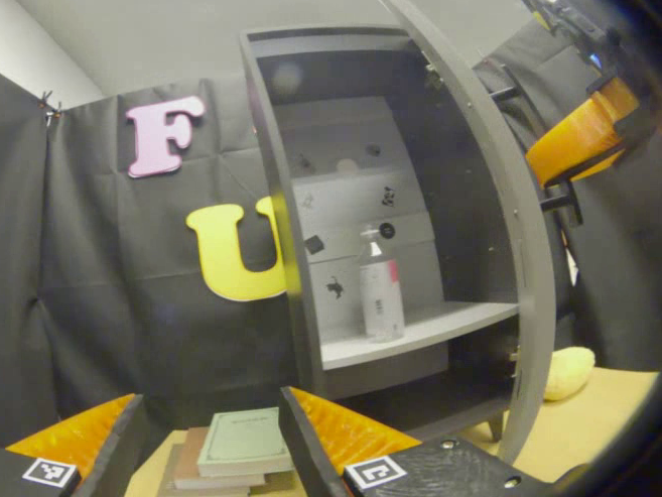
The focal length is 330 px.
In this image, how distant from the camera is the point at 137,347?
2.605 feet

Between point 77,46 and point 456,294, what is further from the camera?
point 77,46

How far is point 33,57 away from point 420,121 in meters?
2.077

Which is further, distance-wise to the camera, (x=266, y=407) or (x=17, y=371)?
(x=266, y=407)

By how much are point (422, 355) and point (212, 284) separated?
61.5 cm

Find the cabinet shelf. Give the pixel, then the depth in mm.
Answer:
(426,330), 537 mm

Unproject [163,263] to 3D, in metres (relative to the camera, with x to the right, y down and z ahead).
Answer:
(-0.488, 0.055, 0.854)

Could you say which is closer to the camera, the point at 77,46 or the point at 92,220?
the point at 92,220

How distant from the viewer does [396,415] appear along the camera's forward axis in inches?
22.32

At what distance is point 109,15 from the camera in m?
1.214

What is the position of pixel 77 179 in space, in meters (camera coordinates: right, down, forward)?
(-0.844, -0.271, 0.818)

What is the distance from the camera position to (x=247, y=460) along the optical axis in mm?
470

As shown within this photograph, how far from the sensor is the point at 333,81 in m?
0.712

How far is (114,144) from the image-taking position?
886 millimetres

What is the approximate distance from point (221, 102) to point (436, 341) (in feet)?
3.614

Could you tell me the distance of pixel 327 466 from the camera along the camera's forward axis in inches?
3.36

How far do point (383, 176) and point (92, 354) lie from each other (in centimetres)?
104.0

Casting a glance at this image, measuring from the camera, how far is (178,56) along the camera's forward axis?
1.934 m

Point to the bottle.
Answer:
(382, 291)
